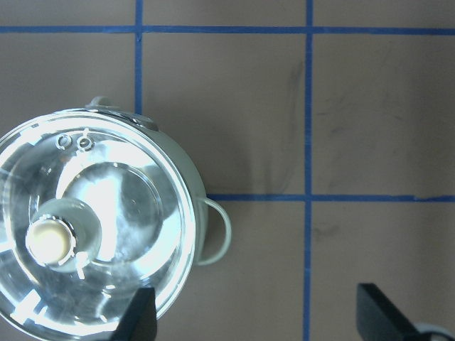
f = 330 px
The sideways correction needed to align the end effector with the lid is 0.15 metres left.
